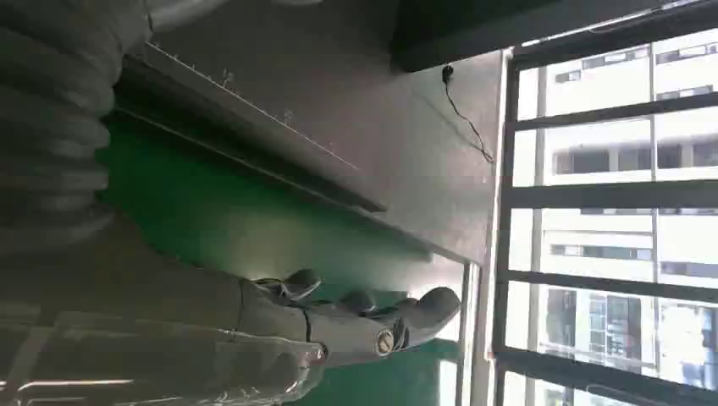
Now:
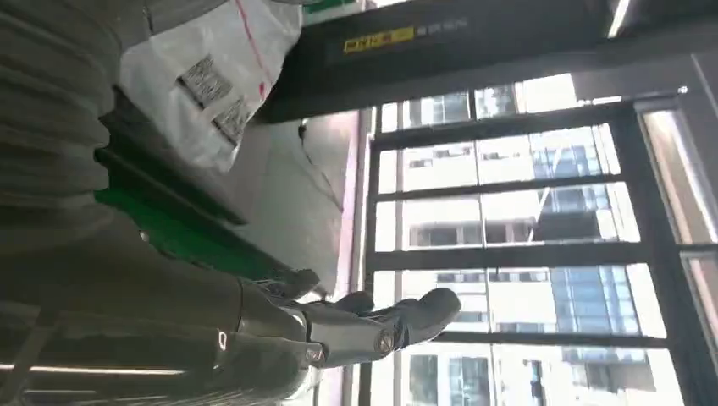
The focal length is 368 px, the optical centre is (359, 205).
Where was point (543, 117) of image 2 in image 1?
out of view
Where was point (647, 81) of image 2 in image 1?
out of view
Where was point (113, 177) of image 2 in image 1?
[231, 172]
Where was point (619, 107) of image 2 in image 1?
out of view
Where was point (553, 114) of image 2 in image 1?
out of view
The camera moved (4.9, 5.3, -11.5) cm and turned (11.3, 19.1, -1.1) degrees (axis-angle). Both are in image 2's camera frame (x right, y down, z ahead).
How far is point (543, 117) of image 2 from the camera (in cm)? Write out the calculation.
Same point in image 1: out of view, so can't triangulate
Depth by eye ≈ 307.5 cm
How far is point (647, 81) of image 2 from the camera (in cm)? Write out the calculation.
Same point in image 1: out of view, so can't triangulate
Depth by eye ≈ 278.2 cm
